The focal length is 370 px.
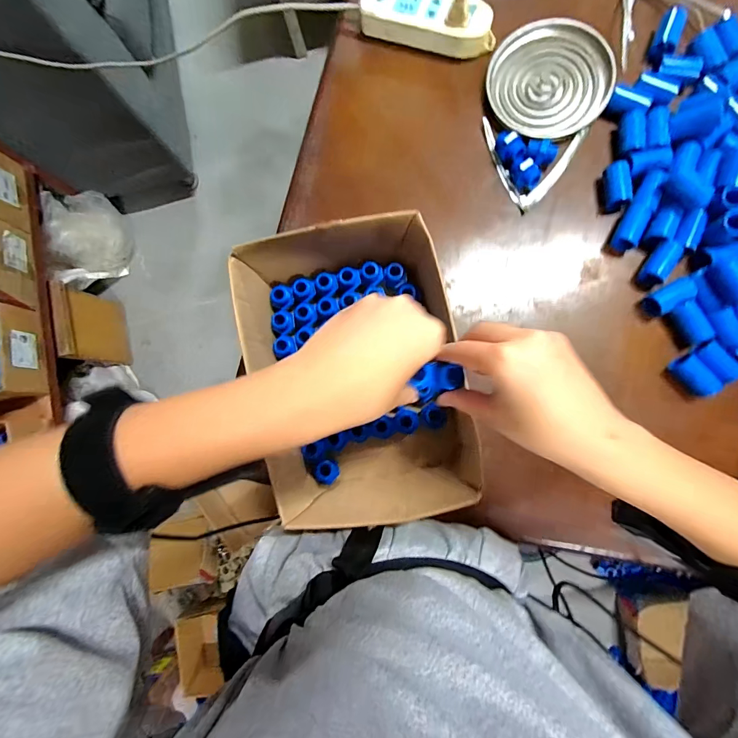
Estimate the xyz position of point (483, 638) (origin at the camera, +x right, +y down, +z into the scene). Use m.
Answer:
(0.071, 0.167, 0.229)

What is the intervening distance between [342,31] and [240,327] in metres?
0.430

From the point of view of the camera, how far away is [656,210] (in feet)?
1.382

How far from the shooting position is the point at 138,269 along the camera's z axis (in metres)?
1.368

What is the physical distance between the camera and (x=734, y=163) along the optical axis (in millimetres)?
405

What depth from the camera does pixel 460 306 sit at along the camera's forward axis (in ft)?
1.466

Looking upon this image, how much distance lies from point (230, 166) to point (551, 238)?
1.177 metres

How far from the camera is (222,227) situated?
4.370 feet

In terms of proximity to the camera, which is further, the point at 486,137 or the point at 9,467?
the point at 486,137

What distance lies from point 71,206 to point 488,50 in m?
1.322

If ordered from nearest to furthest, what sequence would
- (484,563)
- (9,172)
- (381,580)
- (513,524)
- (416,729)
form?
(416,729)
(381,580)
(484,563)
(513,524)
(9,172)

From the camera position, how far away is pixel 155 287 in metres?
1.408

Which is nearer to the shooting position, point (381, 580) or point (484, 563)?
point (381, 580)

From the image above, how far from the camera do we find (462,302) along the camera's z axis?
0.447 meters

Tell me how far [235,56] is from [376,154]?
107.4 cm

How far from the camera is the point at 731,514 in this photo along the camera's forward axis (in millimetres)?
198

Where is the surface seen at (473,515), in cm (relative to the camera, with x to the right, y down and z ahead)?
(11.9, 16.8, 42.3)

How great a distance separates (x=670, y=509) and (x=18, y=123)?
1.567 meters

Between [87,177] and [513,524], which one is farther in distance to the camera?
[87,177]

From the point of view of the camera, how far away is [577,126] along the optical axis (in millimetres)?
449

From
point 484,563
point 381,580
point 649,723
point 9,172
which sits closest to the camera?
point 649,723

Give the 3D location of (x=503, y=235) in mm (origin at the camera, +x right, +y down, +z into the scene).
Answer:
(166, -165, 457)

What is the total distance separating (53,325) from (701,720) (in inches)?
54.40
